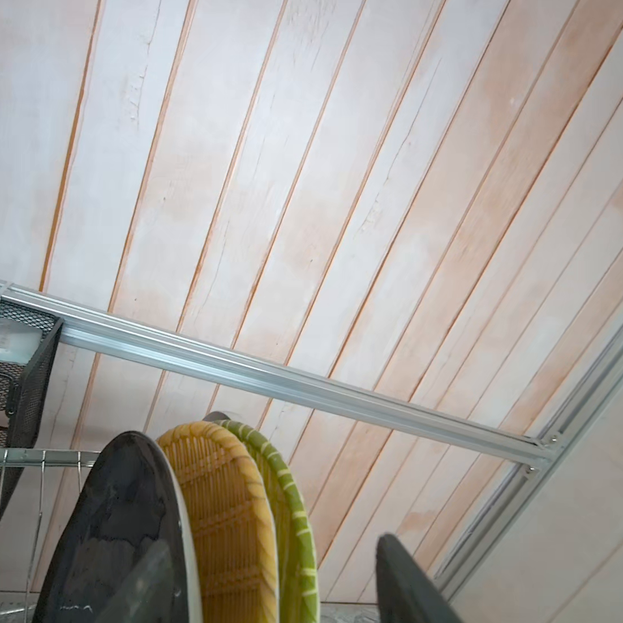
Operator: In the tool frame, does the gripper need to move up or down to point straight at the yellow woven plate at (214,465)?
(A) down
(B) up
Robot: A
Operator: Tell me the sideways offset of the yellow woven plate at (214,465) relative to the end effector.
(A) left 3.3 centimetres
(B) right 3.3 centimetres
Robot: A
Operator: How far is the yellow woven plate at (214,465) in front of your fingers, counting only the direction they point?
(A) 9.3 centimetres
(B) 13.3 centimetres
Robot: A
